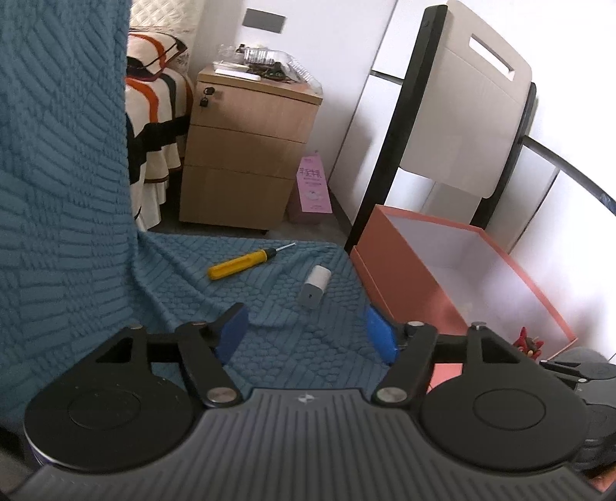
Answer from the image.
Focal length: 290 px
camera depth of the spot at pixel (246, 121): 33.7 inches.
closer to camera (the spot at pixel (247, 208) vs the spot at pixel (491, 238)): The spot at pixel (491, 238).
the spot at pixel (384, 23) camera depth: 42.1 inches.
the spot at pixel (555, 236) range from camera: 17.0 inches.
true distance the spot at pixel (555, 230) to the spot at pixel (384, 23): 47.9 inches.
